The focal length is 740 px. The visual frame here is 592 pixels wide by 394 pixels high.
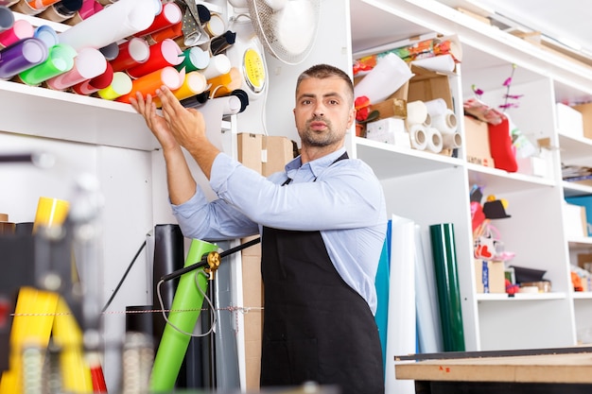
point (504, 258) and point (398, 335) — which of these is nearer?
point (398, 335)

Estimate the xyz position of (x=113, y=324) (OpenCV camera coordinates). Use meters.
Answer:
(-0.55, 0.39, 2.24)

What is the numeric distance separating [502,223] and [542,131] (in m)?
0.50

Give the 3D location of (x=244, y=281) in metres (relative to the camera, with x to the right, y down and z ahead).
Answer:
(-0.15, 0.24, 2.15)

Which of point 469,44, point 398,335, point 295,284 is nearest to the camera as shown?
point 295,284

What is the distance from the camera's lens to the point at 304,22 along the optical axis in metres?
2.24

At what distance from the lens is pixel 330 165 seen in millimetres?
2127

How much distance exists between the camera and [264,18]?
214 cm

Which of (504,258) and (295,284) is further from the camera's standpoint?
(504,258)

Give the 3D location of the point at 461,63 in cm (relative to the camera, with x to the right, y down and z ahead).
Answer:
(74, -60, 336)

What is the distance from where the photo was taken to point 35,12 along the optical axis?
174 cm

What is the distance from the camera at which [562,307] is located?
346 cm

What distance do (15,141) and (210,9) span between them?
0.68 metres

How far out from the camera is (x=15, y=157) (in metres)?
0.82

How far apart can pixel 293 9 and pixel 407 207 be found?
1254 mm

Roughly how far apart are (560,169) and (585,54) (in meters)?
0.80

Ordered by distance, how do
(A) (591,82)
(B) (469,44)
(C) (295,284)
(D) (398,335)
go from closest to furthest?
(C) (295,284), (D) (398,335), (B) (469,44), (A) (591,82)

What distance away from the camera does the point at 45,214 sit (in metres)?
1.59

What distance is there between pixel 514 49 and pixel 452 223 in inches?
35.3

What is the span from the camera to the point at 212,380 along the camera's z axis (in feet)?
6.64

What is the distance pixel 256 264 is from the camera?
218 centimetres

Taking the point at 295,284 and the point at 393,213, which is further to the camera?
the point at 393,213

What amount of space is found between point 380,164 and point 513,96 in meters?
1.11
